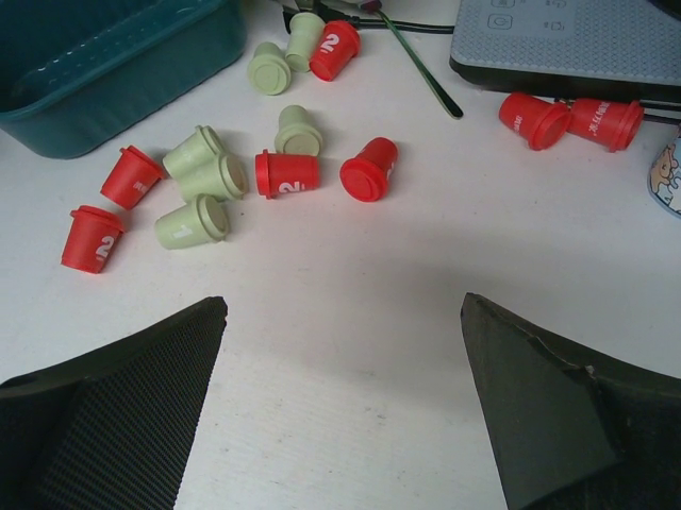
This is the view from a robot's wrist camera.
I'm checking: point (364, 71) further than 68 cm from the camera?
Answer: No
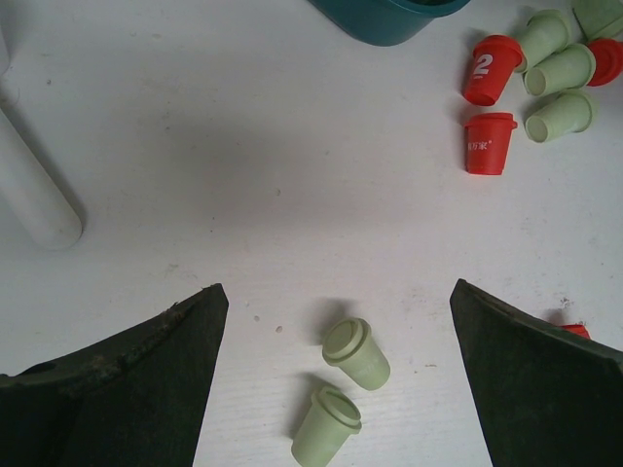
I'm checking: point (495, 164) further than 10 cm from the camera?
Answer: Yes
